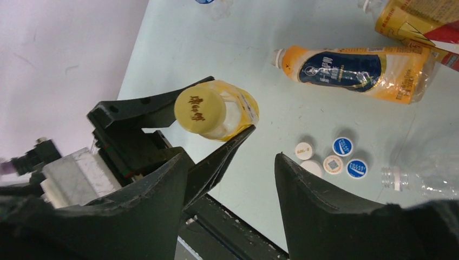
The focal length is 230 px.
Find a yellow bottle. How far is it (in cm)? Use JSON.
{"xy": [215, 108], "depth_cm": 14.6}
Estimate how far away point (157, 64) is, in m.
0.602
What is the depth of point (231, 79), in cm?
47.7
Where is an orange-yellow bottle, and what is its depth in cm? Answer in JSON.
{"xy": [386, 72], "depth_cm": 28.9}
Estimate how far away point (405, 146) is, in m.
0.318
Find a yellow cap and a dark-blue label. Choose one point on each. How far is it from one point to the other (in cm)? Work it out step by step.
Yellow cap: at (200, 108), depth ≈ 14.3 cm
Dark-blue label: at (351, 71), depth ≈ 31.1 cm
Gap in the image plane ≈ 19.2 cm
Depth gap = 31.1 − 14.3 = 16.8 cm
Straight-line distance = √(gap in the image plane² + depth gap²) = √(19.2² + 16.8²) = 25.5 cm
